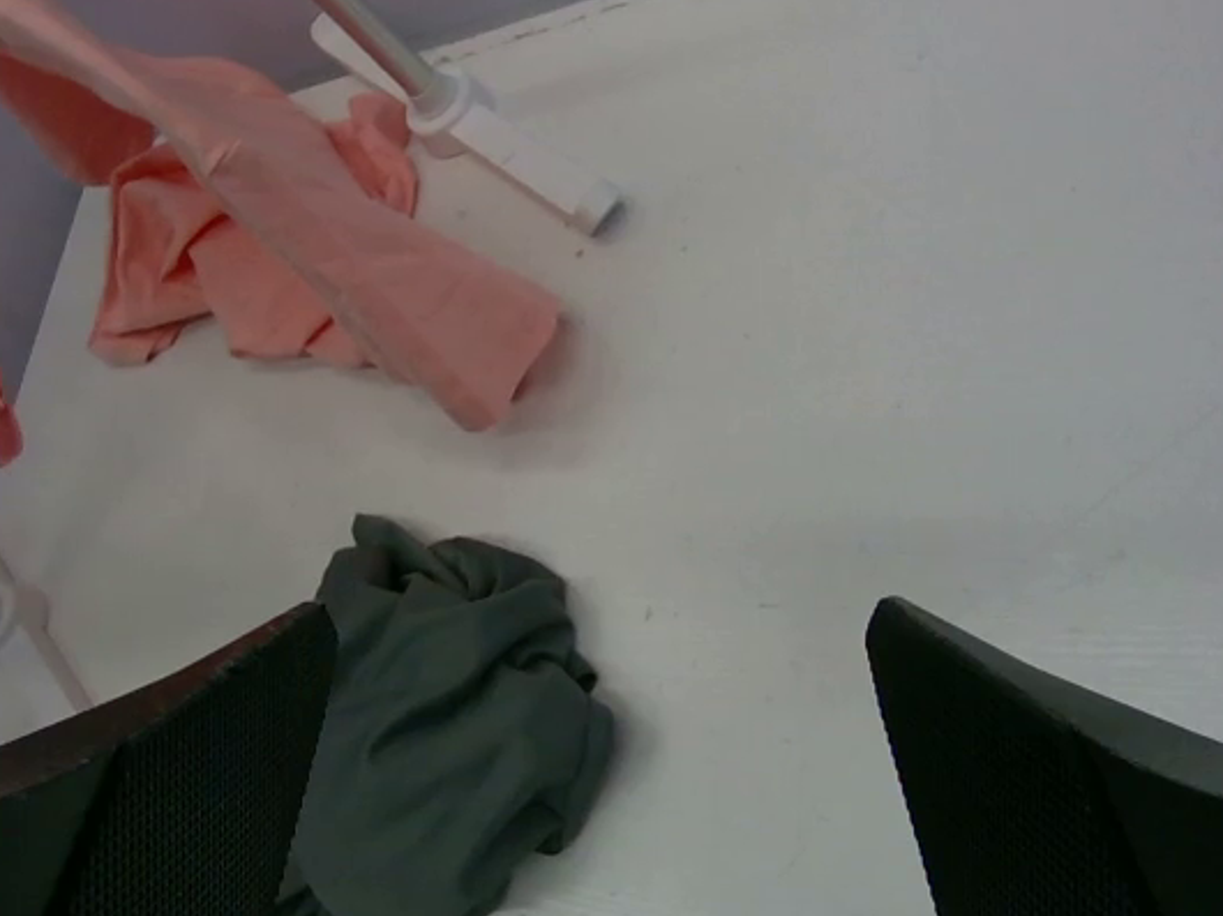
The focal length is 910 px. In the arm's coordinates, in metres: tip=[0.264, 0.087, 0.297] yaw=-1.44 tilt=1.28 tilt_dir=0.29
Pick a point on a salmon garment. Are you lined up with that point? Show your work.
Salmon garment: at (319, 248)
Where the gripper would land if lowered vertically: (916, 746)
Gap right in the image ≈ -0.200 m
Gap up in the image ≈ 0.206 m
Image right, in the arm's axes = (cos(yaw), sin(yaw)) = (cos(-1.44), sin(-1.44)) = (0.130, -0.991)
Image up, in the arm's axes = (-sin(yaw), cos(yaw)) = (0.991, 0.130)
Move = gap right × image right + gap up × image up = -0.200 × (0.130, -0.991) + 0.206 × (0.991, 0.130) = (0.178, 0.225) m
Target = tip + move = (0.264, 0.087) + (0.178, 0.225) = (0.442, 0.312) m
Length of the move = √(0.178² + 0.225²) = 0.287 m
Lined up (within 0.02 m)? 0.287 ≥ 0.02, so no
